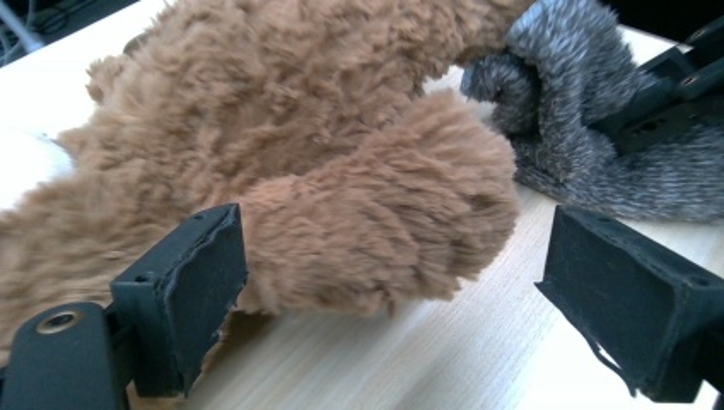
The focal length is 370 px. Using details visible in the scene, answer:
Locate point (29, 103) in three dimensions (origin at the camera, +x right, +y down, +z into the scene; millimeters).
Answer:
(-268, -82, 297)

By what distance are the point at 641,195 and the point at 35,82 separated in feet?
1.485

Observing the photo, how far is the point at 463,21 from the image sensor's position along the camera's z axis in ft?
0.569

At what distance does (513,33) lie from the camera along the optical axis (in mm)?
175

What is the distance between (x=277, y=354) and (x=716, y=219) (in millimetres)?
235

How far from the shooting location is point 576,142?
0.189 m

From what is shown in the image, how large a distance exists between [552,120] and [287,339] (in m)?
0.170

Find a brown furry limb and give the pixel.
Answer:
[385, 231]

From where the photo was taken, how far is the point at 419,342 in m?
0.173

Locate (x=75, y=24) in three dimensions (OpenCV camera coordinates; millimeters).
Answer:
(-1284, -810, 1651)

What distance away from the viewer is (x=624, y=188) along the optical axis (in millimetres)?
200

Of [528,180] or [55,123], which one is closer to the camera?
[528,180]

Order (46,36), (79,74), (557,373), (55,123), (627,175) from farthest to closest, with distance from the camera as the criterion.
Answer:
(46,36), (79,74), (55,123), (627,175), (557,373)

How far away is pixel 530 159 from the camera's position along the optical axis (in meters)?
0.212

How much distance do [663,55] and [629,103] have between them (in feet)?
0.091

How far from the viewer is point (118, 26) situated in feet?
1.155

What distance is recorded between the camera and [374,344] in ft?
0.570

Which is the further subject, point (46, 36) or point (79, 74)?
point (46, 36)
